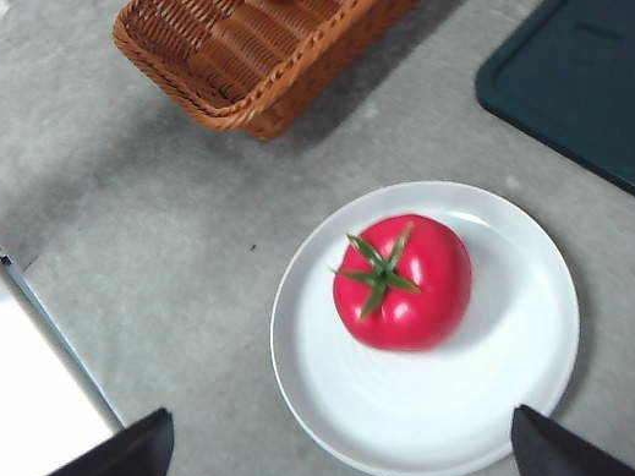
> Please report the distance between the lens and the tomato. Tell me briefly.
The tomato lies at roughly 28.9 cm from the camera.
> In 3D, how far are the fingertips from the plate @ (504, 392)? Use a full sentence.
The gap between the jaw tips and the plate is about 21.5 cm.
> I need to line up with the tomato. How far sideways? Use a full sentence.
The left/right gap between the gripper fingers and the tomato measures 3.1 cm to the right.
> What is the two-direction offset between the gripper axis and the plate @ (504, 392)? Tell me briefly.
Shift 9.2 cm to the right and 9.5 cm down.
